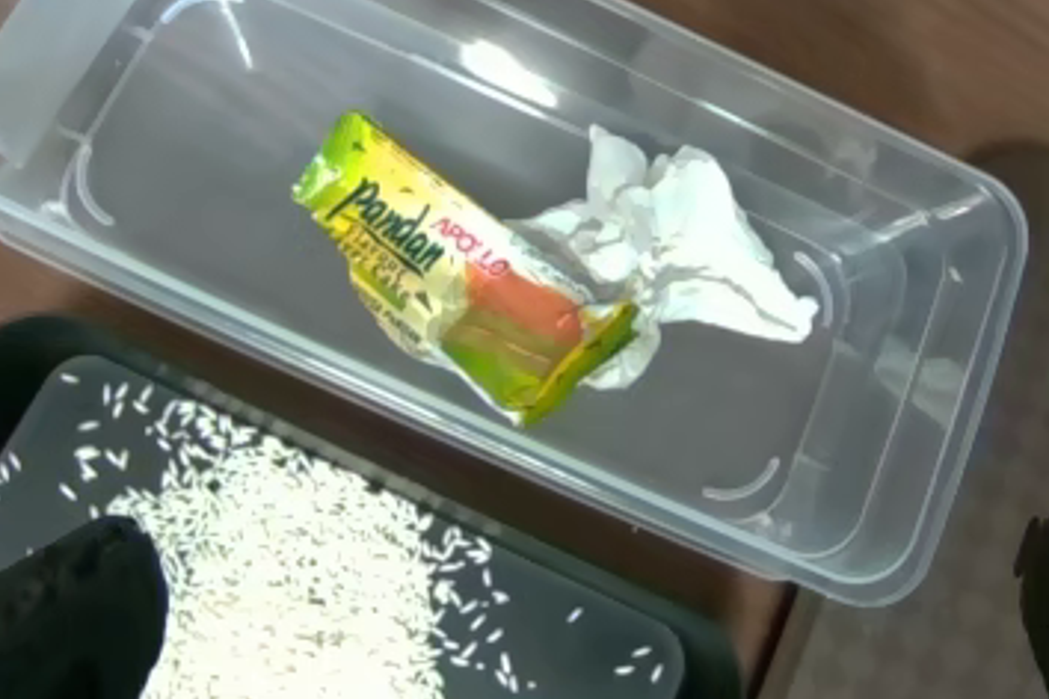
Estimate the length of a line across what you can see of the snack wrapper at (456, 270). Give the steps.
Real span ≈ 5.4 cm
Edges: (404, 345), (493, 219)
Span in the image = √((493 − 404)² + (345 − 219)²) = 154 px
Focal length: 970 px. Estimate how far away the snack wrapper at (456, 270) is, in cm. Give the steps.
Depth = focal length × real span / span in the image = 970 × 5.4 / 154 = 34.0 cm
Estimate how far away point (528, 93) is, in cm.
38.0
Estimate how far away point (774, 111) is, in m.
0.30
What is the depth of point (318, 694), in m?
0.32
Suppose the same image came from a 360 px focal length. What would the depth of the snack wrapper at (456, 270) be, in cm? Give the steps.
Depth = focal length × real span / span in the image = 360 × 5.4 / 154 = 12.6 cm
